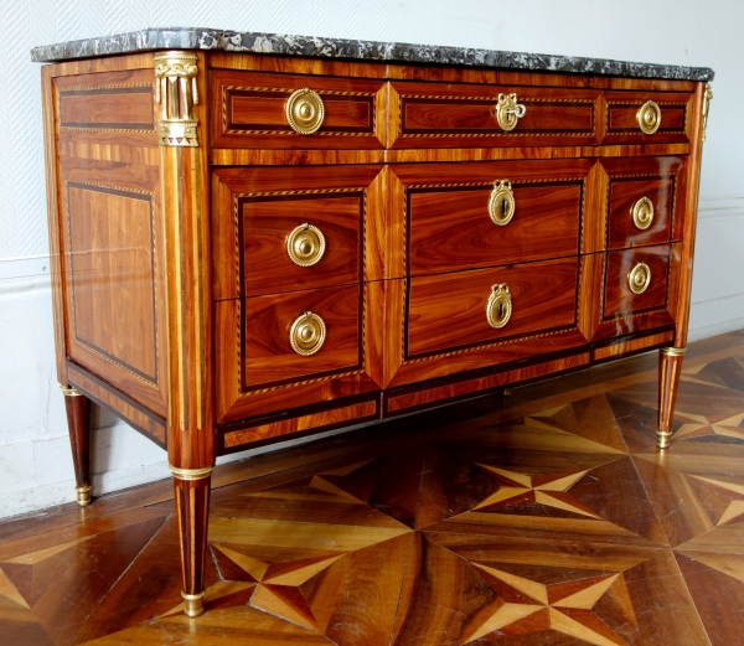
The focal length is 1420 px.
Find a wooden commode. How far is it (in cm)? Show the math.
Pixel: (351, 233)
Edge pixels: (53, 268), (693, 199)
Size in pixels = √((693 − 53)² + (268 − 199)²) = 644 px
Physical size ≈ 121.8 cm
Distance from the camera = focal length × physical size ÷ size in pixels = 1420 × 121.8 ÷ 644 = 268.6 cm
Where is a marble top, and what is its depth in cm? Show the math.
Pixel: (354, 52)
Edge pixels: (36, 47), (711, 72)
Size in pixels = √((711 − 36)² + (72 − 47)²) = 675 px
Physical size ≈ 121.6 cm
Distance from the camera = focal length × physical size ÷ size in pixels = 1420 × 121.6 ÷ 675 = 255.8 cm
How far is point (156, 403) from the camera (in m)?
2.572
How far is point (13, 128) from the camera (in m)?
2.901
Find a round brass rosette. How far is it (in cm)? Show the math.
Pixel: (304, 112)
Edge pixels: (303, 88), (306, 134)
Size in pixels = √((306 − 303)² + (134 − 88)²) = 46 px
Physical size ≈ 8.1 cm
Distance from the camera = focal length × physical size ÷ size in pixels = 1420 × 8.1 ÷ 46 = 250.0 cm
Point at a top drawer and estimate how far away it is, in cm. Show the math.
Pixel: (487, 115)
Edge pixels: (391, 113), (597, 118)
Size in pixels = √((597 − 391)² + (118 − 113)²) = 206 px
Physical size ≈ 40.3 cm
Distance from the camera = focal length × physical size ÷ size in pixels = 1420 × 40.3 ÷ 206 = 277.8 cm
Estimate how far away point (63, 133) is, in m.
2.789
